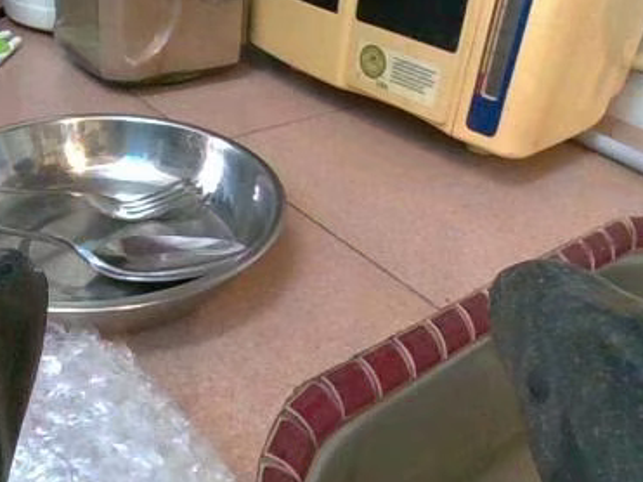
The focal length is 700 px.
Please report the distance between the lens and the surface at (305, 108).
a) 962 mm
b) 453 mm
b) 453 mm
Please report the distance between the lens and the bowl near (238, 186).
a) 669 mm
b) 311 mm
b) 311 mm
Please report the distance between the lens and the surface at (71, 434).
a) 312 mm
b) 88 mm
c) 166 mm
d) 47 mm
c) 166 mm
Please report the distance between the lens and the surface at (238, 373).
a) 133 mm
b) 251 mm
b) 251 mm
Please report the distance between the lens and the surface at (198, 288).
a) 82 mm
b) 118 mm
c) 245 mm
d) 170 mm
c) 245 mm
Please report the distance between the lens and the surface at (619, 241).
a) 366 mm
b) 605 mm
a) 366 mm
